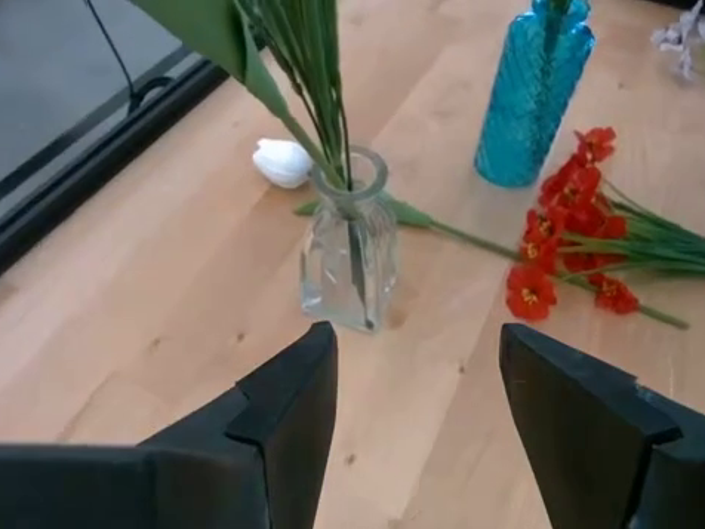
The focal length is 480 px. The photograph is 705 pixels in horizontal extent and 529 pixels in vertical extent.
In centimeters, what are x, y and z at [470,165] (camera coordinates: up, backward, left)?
(8.0, -38.6, -9.6)

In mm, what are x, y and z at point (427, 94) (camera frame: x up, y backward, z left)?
(156, -439, -69)

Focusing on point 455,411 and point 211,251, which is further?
point 211,251

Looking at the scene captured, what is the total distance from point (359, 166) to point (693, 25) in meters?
0.468

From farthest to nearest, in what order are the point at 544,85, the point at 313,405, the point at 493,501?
the point at 544,85 → the point at 493,501 → the point at 313,405

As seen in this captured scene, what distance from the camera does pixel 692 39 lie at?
46.0cm

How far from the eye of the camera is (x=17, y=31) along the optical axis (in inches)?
82.53

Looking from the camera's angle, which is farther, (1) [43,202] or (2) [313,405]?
(1) [43,202]

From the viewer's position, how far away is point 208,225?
0.350 metres

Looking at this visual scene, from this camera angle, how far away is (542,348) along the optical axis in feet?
0.285

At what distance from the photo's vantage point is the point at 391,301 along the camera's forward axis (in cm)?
31.4

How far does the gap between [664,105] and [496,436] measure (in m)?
0.363

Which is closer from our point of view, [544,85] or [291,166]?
[544,85]

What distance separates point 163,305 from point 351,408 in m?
0.138

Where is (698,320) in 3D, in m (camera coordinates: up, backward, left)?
(-0.037, -0.304, -0.230)

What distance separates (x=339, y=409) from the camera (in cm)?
27.4

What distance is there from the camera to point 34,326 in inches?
11.96

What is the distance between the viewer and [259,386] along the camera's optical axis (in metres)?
0.074

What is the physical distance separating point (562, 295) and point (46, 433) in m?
0.320

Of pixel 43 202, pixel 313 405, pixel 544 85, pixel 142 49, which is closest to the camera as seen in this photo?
pixel 313 405

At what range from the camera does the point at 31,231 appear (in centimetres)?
33.7

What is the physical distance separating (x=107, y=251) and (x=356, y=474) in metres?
0.225

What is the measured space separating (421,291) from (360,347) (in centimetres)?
5.7
